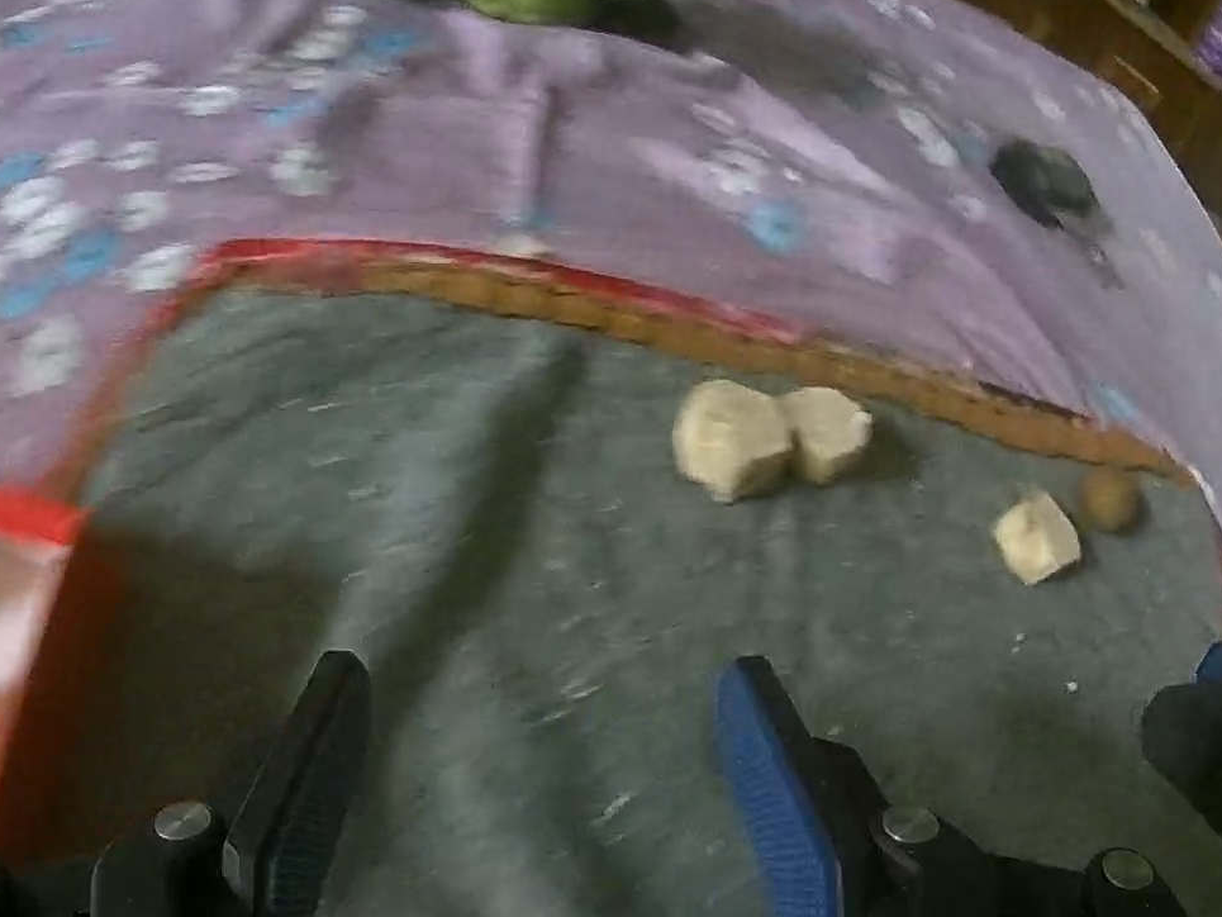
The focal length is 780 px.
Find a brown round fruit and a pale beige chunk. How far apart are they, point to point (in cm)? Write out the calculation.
Brown round fruit: pixel (1109, 498), depth ≈ 20.8 cm
Pale beige chunk: pixel (730, 441), depth ≈ 19.2 cm
Gap across the image ≈ 14.2 cm
Depth gap = 20.8 - 19.2 = 1.6 cm
Total distance = √(gap across the image² + depth gap²) = √(14.2² + 1.6²) = 14.3 cm
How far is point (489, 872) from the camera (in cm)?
14.8
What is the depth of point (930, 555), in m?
0.205
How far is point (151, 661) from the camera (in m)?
0.158
